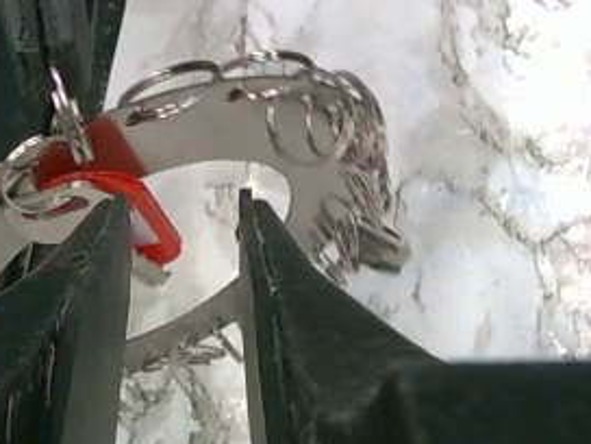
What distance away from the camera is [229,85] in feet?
0.514

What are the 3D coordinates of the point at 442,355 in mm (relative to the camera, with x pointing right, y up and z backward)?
(56, -50, -345)

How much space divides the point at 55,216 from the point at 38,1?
4.4 centimetres

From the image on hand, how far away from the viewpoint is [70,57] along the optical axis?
0.147 meters

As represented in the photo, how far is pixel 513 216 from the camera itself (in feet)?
1.172

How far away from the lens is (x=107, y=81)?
0.419 metres

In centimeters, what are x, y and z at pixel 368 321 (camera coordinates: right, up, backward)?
(0.8, -1.1, -9.6)

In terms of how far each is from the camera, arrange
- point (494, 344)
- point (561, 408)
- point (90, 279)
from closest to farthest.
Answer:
point (561, 408), point (90, 279), point (494, 344)

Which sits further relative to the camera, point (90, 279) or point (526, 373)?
point (90, 279)

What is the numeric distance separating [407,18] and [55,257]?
12.25 inches

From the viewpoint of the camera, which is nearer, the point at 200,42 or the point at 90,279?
the point at 90,279

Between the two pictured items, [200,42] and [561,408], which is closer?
[561,408]

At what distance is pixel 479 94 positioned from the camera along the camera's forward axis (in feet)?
1.240

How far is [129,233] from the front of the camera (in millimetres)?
148

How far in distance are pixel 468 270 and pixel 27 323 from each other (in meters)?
0.278

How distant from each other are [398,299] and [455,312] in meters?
0.022

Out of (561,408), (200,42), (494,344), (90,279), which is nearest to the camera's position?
(561,408)

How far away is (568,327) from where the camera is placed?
0.339 m

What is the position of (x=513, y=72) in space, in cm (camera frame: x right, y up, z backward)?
(9.5, 6.6, -37.9)

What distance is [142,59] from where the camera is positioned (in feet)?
1.376

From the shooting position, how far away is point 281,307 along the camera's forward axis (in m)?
0.099

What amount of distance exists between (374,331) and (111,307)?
0.047 m

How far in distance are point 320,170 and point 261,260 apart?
6.7 centimetres
